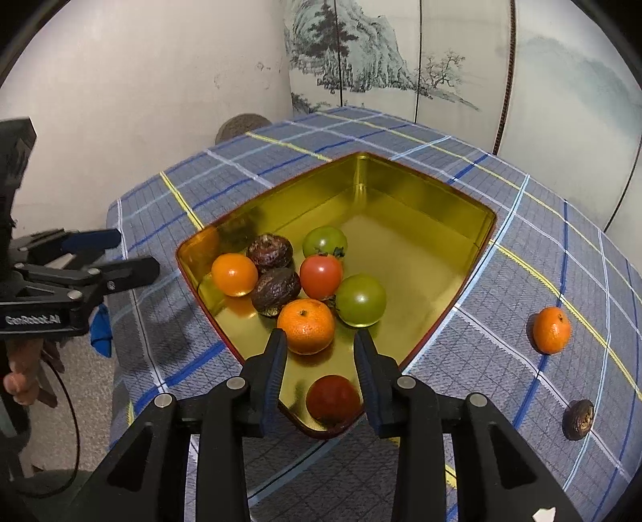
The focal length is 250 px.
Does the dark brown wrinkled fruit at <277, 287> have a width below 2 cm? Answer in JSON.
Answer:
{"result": false}
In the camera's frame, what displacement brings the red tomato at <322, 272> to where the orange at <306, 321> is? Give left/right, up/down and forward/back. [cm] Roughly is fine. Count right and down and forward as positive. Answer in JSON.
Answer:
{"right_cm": -1, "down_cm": 3, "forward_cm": -2}
